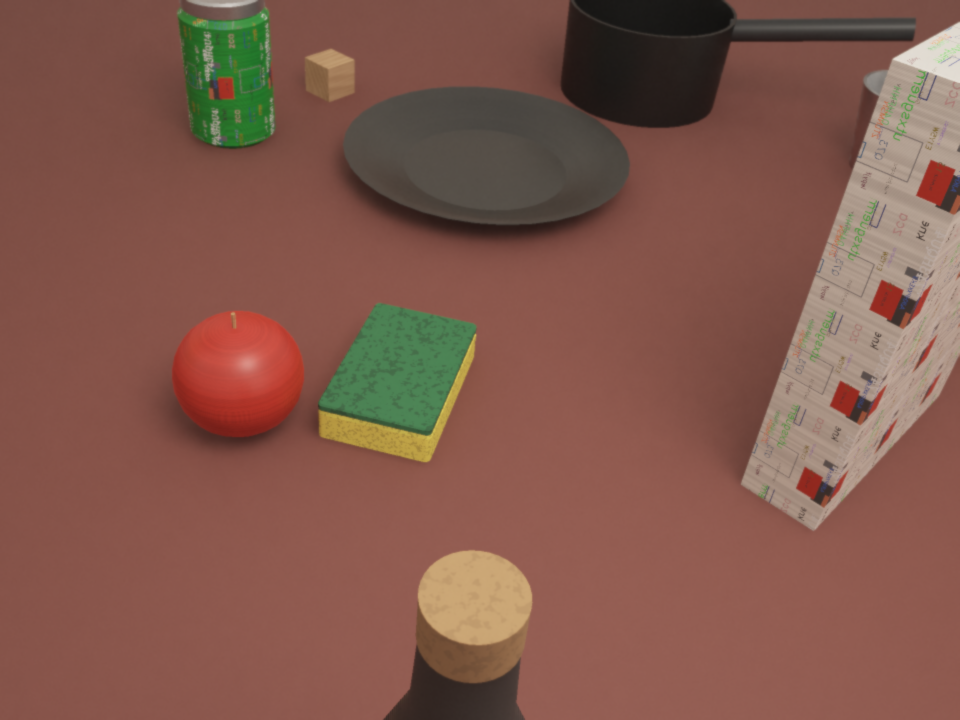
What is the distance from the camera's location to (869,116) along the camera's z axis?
91.9 centimetres

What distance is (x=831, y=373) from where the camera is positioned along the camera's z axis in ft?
1.769

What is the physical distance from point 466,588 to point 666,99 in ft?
2.663

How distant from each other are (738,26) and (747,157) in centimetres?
13.5

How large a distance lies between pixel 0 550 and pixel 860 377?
474 millimetres

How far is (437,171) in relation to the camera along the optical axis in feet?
2.923

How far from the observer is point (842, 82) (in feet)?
3.710

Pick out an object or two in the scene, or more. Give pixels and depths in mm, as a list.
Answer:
- pot (676, 65): 960 mm
- plate (486, 155): 921 mm

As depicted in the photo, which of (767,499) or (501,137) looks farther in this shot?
(501,137)

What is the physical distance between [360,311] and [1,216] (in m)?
0.309

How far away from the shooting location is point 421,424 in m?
0.599

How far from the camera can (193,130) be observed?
90.1 cm

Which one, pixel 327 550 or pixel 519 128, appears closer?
pixel 327 550

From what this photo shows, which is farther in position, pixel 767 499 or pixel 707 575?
pixel 767 499

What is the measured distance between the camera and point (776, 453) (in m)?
0.590

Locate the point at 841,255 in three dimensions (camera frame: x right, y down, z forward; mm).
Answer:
(184, -53, 504)

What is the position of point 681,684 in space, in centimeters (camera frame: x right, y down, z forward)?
(10.4, 16.7, 50.9)

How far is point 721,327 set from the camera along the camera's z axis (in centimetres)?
74.9
